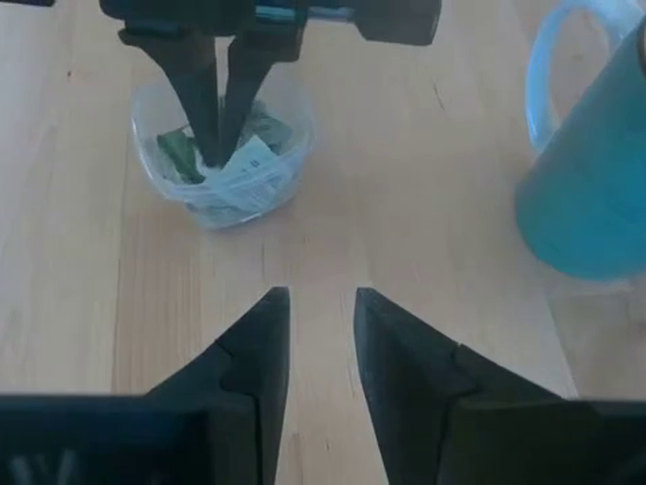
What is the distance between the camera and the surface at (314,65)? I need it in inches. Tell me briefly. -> 11.9 inches, roughly.
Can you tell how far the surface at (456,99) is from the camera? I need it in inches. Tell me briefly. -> Roughly 11.7 inches from the viewpoint.
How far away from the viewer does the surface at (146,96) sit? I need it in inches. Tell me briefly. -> It's about 8.9 inches away.
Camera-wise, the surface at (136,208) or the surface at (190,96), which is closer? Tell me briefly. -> The surface at (190,96) is nearer.
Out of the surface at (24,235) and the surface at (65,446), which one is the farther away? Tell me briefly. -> The surface at (24,235), I'd say.
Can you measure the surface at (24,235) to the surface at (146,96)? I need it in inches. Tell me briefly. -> roughly 4.4 inches
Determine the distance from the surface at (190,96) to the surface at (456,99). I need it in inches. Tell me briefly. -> Straight line: 7.3 inches.
